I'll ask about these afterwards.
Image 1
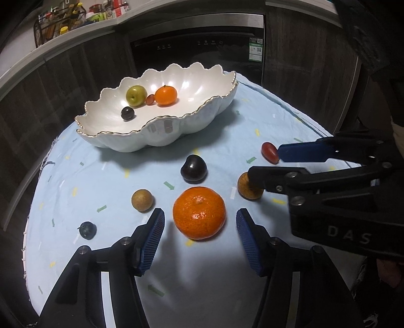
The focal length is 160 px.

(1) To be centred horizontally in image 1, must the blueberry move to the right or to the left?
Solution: right
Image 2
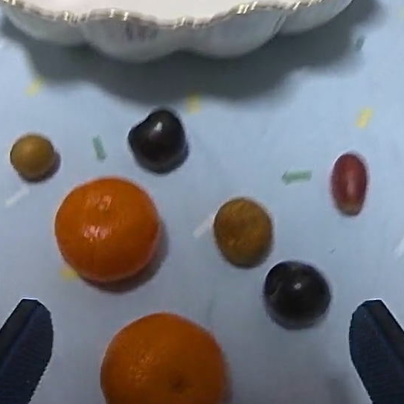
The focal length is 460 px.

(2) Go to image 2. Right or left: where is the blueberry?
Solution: right
